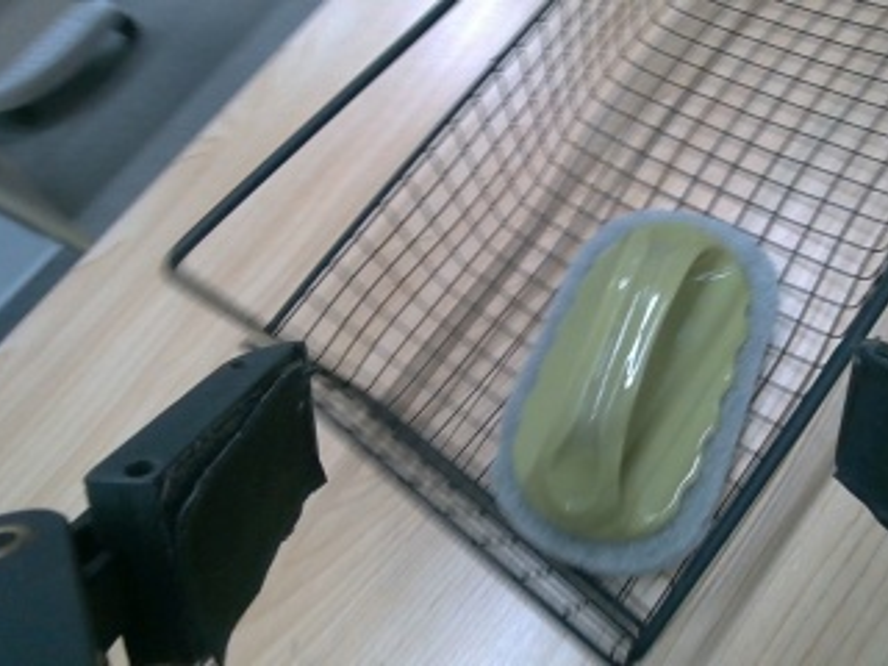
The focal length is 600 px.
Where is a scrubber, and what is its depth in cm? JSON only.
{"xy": [625, 409], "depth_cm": 19.4}
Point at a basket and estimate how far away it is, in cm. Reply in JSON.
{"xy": [803, 117], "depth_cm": 25.6}
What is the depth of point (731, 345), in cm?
20.3
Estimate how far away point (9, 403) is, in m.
0.326
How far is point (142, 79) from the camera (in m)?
1.459
